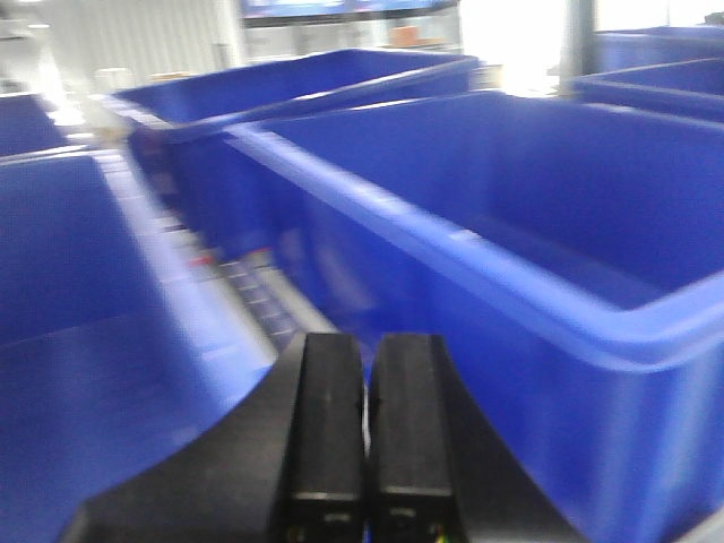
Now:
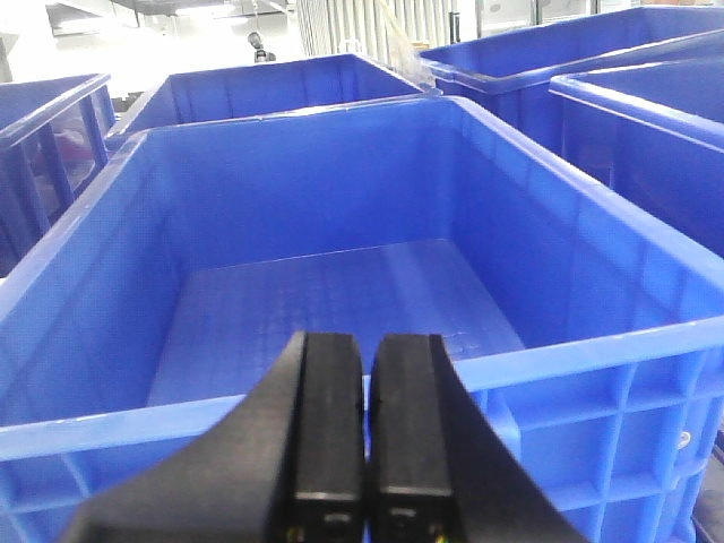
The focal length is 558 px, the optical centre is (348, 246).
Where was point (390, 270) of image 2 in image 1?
[46, 366]
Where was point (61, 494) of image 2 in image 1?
out of view
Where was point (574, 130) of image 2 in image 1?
[256, 184]
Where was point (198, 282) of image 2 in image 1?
out of view
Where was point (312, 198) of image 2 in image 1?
out of view
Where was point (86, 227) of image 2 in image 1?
out of view
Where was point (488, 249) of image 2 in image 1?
[148, 333]
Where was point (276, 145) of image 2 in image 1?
out of view
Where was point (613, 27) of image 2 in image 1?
[328, 67]
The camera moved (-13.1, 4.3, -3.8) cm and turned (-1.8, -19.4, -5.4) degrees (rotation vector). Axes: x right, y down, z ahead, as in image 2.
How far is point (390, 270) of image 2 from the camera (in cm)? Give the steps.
Same point in image 1: (46, 366)
Lens distortion: small
Corrected for the turn = (46, 366) rotated by (1.8, 19.4, 5.4) degrees = (252, 318)
Shift in x = 252 - 390 = -138 px
Pixels from centre = 252 - 348 = -96 px
Depth = (focal length * move right - pixels from centre * move ahead) / shift = (558 * (-13.1) - (-96) * (-3.8)) / (-138) = (-7309.8 - 364.8) / (-138) = -7674.6 / (-138) = 55.6 cm
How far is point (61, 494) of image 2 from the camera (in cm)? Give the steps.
Same point in image 1: out of view, so can't triangulate
Depth ~ 18.6 cm
